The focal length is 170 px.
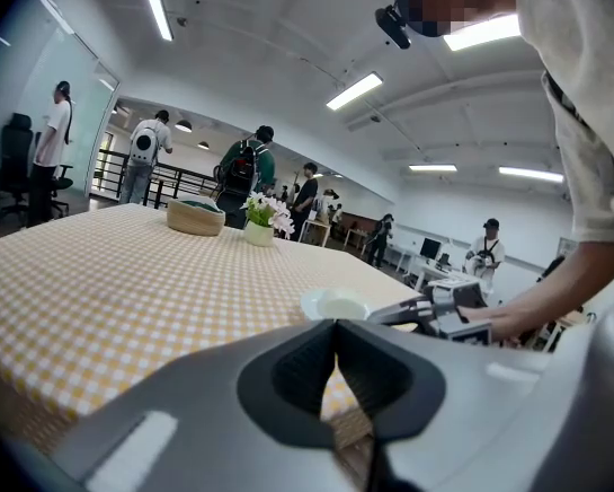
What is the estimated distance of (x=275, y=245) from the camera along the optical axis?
2.360 feet

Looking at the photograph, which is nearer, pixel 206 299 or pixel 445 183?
pixel 206 299

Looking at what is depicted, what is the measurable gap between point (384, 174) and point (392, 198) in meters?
0.860

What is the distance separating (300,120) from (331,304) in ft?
13.772

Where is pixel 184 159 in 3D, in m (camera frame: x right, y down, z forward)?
(-3.627, -2.405, 4.135)

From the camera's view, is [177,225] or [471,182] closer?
[177,225]

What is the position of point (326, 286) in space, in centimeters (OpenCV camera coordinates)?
(5.1, 11.1, 46.3)

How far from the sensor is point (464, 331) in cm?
13.2

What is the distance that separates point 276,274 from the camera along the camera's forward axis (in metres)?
0.440

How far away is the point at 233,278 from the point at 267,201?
0.379 meters

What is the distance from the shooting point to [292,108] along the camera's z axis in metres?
3.130

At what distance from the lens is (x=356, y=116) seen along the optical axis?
3264 millimetres

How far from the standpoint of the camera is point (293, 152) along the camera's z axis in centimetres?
361.5

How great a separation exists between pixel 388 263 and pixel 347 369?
18.145 feet

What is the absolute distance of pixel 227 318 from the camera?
0.229 m

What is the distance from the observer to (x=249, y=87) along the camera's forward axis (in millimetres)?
2666

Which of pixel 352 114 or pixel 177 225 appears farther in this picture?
pixel 352 114

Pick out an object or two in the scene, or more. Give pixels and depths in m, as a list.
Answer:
- shallow woven basket (196, 217): 0.502 m
